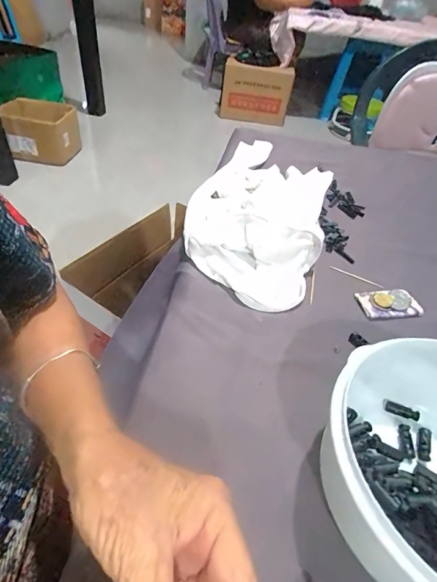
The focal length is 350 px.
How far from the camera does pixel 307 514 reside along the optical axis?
9.49 inches

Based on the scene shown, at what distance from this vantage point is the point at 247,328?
355 millimetres

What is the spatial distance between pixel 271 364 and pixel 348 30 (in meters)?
1.96

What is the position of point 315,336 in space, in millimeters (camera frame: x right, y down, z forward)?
(96, 45, 352)

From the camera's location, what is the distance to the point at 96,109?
198.8 cm

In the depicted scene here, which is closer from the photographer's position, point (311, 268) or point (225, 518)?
point (225, 518)

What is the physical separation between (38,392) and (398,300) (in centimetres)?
35.4

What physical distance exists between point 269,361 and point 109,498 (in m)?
0.19

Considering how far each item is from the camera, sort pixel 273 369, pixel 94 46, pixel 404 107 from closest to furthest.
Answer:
pixel 273 369
pixel 404 107
pixel 94 46

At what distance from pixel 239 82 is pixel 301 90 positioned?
70.7 cm

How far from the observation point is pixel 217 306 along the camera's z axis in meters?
0.37

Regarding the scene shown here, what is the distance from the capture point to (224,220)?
434 millimetres

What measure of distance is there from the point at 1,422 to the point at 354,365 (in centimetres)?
23.4

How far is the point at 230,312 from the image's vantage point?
366 mm

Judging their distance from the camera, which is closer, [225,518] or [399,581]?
[225,518]

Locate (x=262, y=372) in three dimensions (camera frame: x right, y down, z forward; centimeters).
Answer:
(3.9, 7.3, 31.7)

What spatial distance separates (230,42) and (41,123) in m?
1.40

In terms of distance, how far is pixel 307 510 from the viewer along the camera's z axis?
243mm

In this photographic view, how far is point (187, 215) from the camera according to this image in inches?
17.78

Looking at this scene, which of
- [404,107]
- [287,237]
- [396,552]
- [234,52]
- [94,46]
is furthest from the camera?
[234,52]

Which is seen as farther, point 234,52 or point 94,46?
point 234,52

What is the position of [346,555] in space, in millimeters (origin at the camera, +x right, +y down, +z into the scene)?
(80, 165, 226)

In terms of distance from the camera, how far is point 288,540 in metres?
0.23
